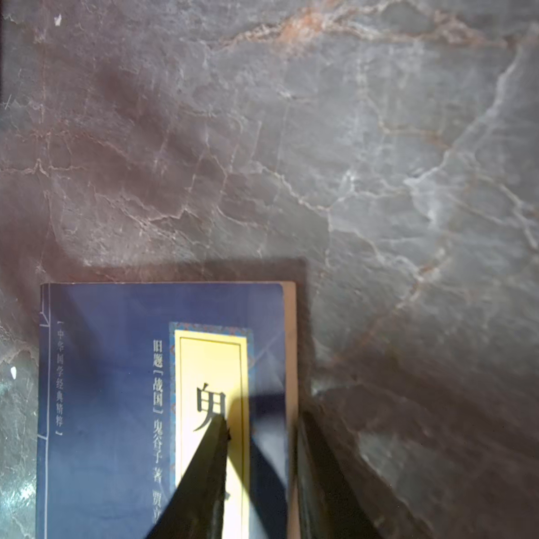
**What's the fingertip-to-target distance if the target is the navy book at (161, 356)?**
Around 0.043 meters to the navy book.

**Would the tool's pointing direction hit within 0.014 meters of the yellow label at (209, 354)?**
No.

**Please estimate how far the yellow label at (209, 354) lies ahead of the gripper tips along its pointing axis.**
Roughly 0.015 meters ahead of the tips.

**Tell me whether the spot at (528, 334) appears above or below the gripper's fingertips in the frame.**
In the frame, the spot at (528, 334) is above the gripper's fingertips.

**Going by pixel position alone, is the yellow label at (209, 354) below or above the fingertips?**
The yellow label at (209, 354) appears above the fingertips in the frame.

